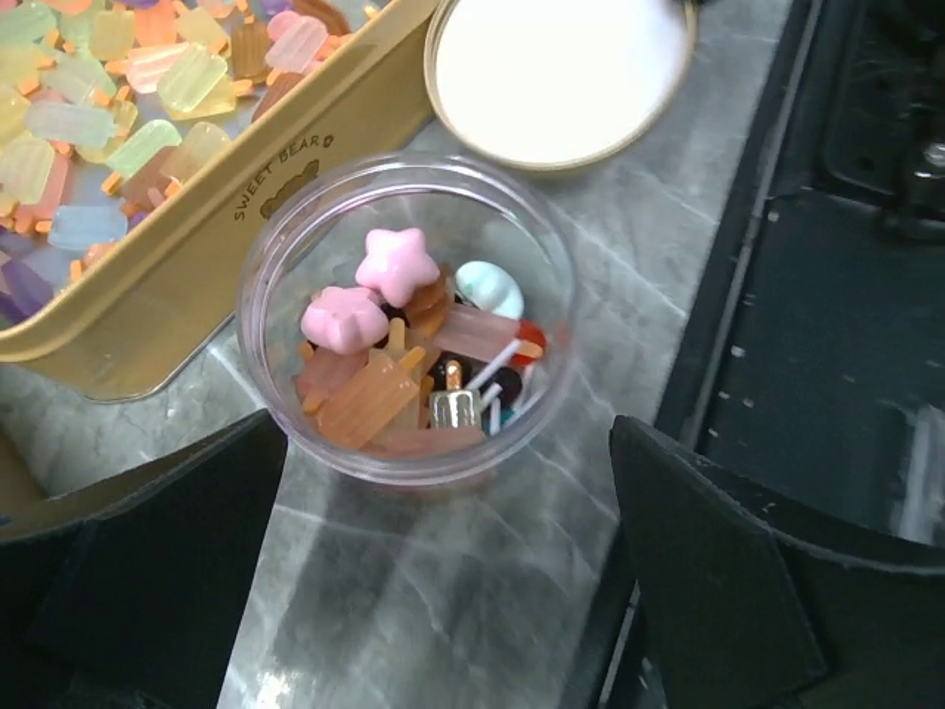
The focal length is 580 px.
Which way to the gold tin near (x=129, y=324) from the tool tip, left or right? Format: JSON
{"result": "left"}
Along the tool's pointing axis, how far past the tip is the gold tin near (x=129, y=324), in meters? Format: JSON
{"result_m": 0.029}
